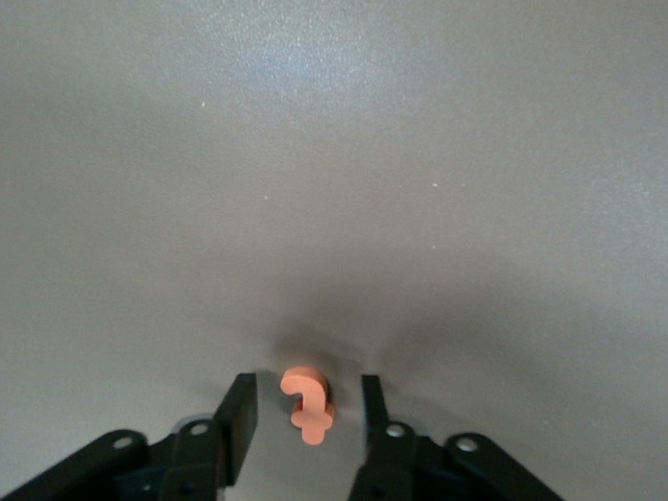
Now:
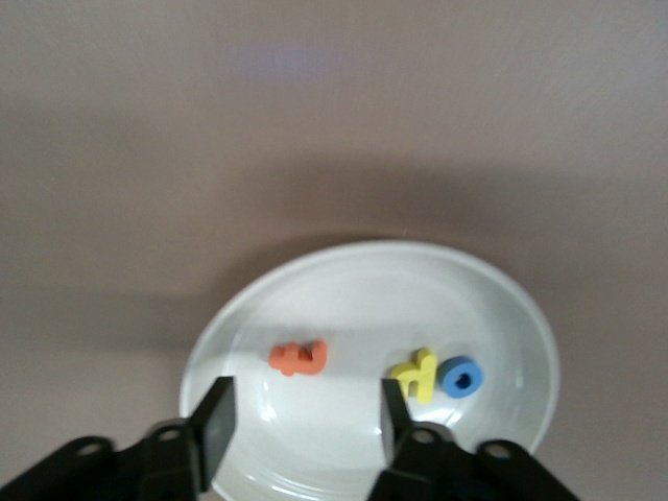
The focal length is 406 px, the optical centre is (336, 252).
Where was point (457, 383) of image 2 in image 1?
out of view
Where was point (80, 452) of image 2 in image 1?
on the gripper
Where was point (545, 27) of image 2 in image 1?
out of view
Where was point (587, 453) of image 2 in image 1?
out of view
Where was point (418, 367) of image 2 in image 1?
out of view
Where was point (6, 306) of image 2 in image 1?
[637, 455]
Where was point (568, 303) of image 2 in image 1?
out of view
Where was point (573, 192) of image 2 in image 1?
out of view
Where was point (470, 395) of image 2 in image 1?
out of view
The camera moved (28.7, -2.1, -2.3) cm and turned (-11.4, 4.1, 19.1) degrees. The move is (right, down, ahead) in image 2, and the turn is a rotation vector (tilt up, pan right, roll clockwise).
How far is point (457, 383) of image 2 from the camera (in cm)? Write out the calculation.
Match in image 1: out of view, so can't triangulate
Estimated depth ≈ 23.1 cm
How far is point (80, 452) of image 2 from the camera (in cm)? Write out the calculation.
Match in image 1: it moves with the camera, so can't triangulate
Estimated depth ≈ 10.3 cm
